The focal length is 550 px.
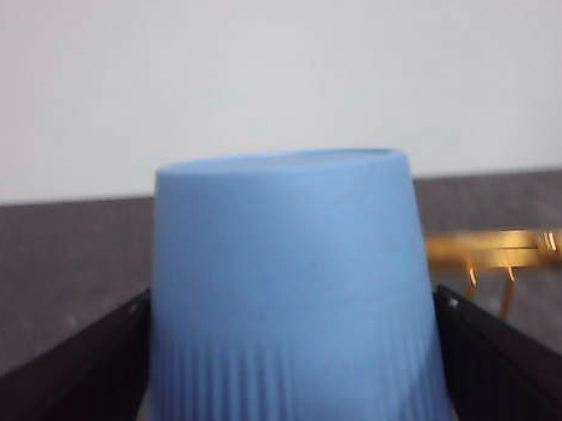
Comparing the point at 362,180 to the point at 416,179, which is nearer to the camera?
the point at 362,180

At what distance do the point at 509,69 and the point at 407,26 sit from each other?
0.157 metres

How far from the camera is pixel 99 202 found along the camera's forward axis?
2.156ft

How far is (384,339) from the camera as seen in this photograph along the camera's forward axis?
101 mm

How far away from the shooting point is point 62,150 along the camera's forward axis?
0.596 meters

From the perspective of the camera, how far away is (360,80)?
65.2cm

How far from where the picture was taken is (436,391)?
4.38 inches

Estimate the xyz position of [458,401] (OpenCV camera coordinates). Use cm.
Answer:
(3.7, 4.0, 11.6)

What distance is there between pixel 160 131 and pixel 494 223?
0.402 meters

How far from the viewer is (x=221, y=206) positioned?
97mm

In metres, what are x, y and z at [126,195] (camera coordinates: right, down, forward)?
(-0.177, -0.018, 0.635)

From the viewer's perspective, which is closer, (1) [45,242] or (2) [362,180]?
(2) [362,180]

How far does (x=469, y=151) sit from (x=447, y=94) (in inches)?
3.59

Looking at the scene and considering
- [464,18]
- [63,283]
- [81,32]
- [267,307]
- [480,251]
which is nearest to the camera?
[267,307]

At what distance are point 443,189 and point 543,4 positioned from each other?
257 millimetres

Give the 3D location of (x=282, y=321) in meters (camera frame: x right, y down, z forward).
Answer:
(0.000, 0.019, 0.095)

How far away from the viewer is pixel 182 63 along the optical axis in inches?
23.34

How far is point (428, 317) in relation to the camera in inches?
4.48

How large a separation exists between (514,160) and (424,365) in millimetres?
719

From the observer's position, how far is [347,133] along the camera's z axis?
67.6cm

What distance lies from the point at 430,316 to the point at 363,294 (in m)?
0.025

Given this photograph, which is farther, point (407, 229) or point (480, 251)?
point (480, 251)

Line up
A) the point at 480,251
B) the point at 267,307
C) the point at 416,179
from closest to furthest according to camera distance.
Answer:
1. the point at 267,307
2. the point at 480,251
3. the point at 416,179
